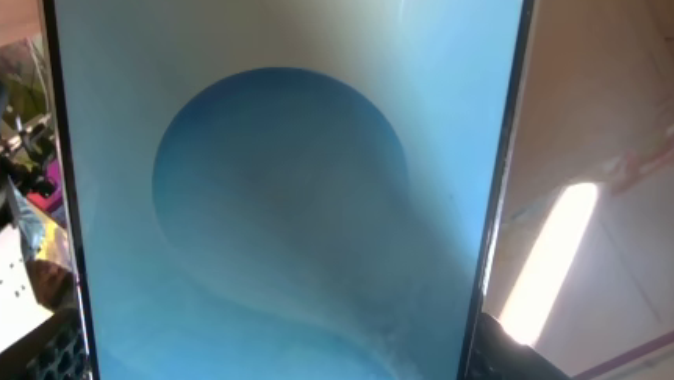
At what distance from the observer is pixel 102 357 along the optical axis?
8.8 cm

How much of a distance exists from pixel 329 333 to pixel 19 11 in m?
0.628

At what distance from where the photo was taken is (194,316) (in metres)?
0.087

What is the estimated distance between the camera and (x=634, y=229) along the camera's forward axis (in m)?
2.575

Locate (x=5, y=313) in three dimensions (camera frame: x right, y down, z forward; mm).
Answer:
(-304, 114, 439)

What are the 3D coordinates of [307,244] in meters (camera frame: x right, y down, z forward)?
(-0.005, 0.009, 0.083)

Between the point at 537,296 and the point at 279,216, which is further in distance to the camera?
the point at 537,296

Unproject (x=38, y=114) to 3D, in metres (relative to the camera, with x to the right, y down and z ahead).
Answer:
(-1.293, -0.322, 2.040)

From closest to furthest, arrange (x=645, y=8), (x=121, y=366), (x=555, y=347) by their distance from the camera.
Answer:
(x=121, y=366), (x=645, y=8), (x=555, y=347)

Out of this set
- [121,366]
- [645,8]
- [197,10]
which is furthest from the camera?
[645,8]

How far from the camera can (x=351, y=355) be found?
9.3 cm

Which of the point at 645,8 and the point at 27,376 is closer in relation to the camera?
the point at 27,376

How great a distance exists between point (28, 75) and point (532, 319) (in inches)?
97.96

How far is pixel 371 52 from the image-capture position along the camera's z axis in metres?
0.072

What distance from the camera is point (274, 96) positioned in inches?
2.88

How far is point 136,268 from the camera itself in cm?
8.2

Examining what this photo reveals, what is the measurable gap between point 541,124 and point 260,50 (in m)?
1.012

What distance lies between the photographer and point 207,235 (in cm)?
8.1

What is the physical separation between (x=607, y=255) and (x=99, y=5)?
9.427 ft

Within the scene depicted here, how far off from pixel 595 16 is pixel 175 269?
995mm

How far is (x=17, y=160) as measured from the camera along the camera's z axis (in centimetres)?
191.2

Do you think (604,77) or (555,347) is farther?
(555,347)

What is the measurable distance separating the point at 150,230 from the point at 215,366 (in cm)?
2.9
